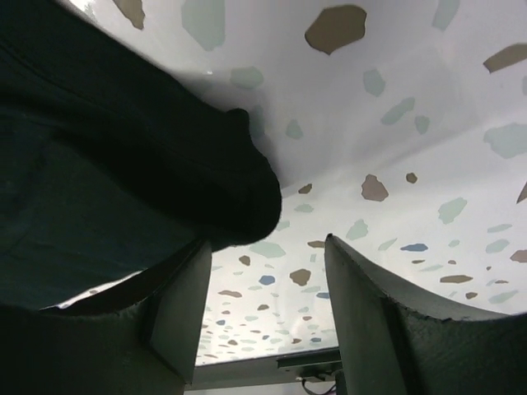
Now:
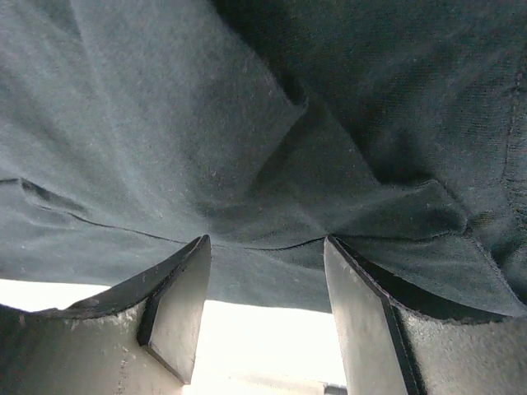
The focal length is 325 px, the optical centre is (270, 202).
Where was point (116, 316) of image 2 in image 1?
on the gripper
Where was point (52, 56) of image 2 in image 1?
out of view
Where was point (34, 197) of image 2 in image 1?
out of view
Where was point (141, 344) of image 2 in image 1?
on the gripper
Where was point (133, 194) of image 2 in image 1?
out of view
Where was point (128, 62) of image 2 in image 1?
out of view
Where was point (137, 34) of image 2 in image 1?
out of view
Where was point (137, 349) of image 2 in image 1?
on the gripper
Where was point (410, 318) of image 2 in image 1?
on the gripper
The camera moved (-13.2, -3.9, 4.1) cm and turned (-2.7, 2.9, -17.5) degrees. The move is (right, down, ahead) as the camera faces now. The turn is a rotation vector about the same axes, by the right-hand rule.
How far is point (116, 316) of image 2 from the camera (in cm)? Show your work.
In image 1: it moves with the camera, so can't triangulate
Depth ≈ 5.8 cm
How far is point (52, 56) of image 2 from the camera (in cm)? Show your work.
In image 1: out of view, so can't triangulate
Depth ≈ 10.9 cm
